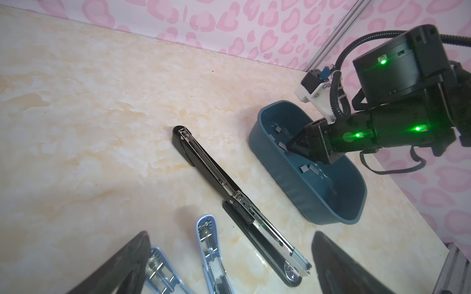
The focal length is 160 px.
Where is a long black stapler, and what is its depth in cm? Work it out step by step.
Location: (216, 173)
Edge pixels: (172, 135), (302, 278)
Span in pixels = sqrt((302 - 172)**2 + (278 - 135)**2) = 193 px
True span ~ 28.3 cm
Depth = focal length * true span / span in pixels = 160 * 28.3 / 193 = 23.5 cm
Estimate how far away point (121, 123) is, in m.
0.266
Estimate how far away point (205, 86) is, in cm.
40.3
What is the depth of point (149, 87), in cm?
33.0
